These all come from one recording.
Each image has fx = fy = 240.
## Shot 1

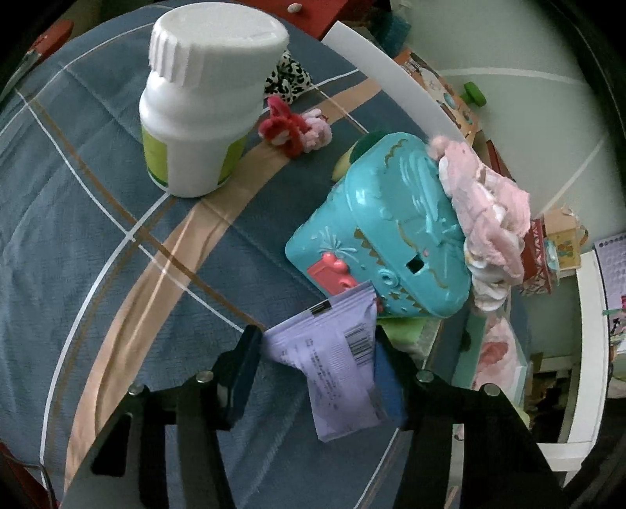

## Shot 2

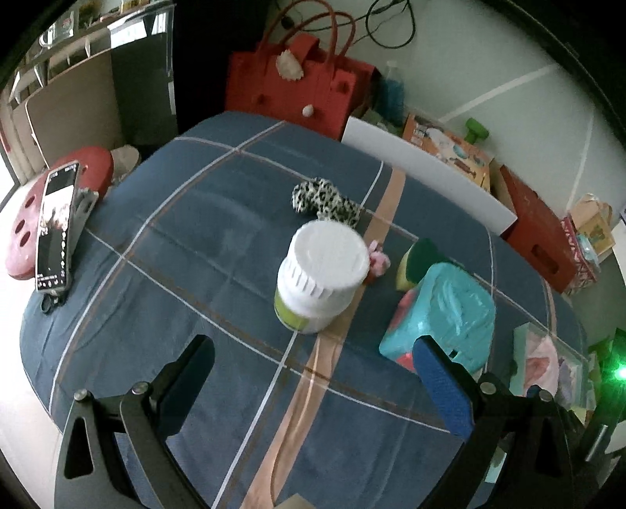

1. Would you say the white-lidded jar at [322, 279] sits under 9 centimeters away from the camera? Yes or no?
No
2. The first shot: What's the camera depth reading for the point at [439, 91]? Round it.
It's 34 centimeters away.
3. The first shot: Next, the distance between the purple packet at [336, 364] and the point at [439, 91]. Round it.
The distance is about 54 centimeters.
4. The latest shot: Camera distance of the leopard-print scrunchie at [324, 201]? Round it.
25 centimeters from the camera.
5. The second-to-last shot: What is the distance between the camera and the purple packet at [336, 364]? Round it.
Its depth is about 11 centimeters.
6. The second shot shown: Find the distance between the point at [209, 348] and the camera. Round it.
That's 10 centimeters.
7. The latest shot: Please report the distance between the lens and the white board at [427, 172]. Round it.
Roughly 40 centimeters from the viewpoint.
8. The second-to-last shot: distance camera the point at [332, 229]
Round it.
That's 10 centimeters.
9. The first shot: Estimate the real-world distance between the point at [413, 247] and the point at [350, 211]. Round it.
Looks like 3 centimeters.
